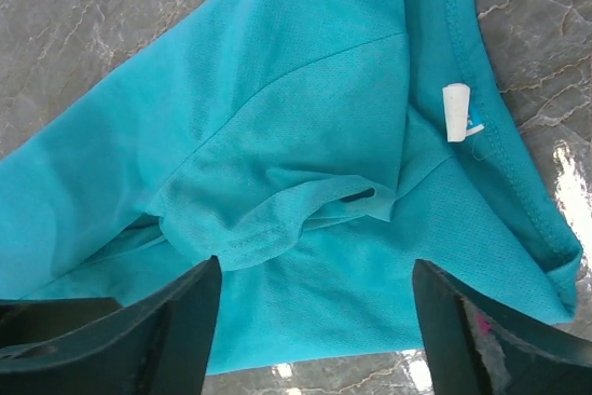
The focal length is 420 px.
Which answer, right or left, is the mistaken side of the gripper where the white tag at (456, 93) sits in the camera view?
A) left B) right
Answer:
A
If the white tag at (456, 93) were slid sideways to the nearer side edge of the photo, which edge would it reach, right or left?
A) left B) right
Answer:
B
